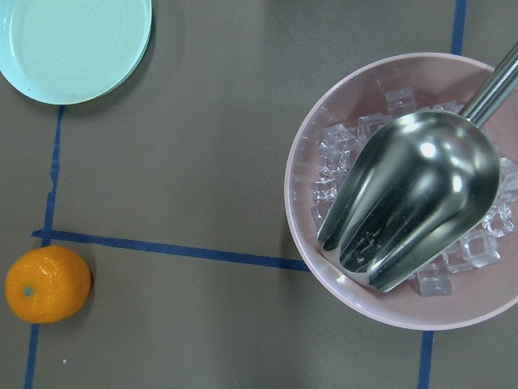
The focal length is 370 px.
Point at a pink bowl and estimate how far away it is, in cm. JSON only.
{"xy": [441, 77], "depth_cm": 29.8}
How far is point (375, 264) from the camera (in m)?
0.30
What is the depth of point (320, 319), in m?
0.37
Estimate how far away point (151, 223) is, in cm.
39.7
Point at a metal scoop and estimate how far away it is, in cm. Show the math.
Pixel: (423, 180)
Opposite edges: (397, 118), (477, 222)
Size in the image = sqrt((477 - 397)^2 + (222 - 118)^2) = 131 px
Real size ≈ 9.5 cm
Distance = focal length * real size / size in the image = 370 * 9.5 / 131 = 26.8 cm
